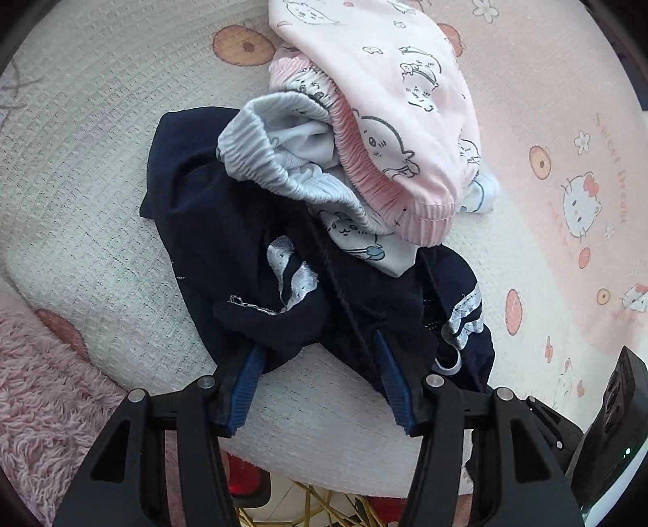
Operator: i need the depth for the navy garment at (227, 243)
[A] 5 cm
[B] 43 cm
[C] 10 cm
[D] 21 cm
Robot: C
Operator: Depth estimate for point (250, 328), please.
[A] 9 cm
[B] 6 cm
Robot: A
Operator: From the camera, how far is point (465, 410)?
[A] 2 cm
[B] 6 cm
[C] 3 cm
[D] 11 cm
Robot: B
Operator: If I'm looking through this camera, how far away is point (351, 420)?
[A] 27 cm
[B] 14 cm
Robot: B
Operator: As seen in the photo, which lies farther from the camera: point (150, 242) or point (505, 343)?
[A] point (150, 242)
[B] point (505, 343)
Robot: B
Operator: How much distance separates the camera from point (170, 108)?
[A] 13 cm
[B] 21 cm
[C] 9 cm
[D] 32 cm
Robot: A
